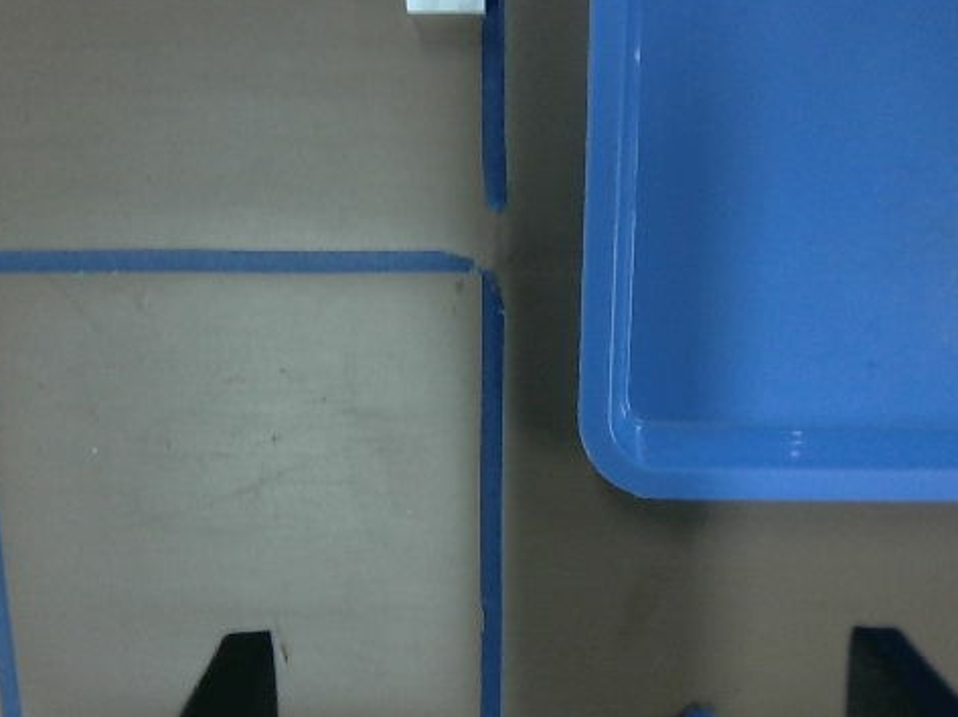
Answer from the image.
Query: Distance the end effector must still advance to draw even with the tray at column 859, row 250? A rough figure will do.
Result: 0.27 meters.
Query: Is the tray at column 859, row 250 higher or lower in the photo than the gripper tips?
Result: Higher.
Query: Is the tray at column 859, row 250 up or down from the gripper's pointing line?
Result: Up.
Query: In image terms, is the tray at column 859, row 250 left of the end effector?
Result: No.
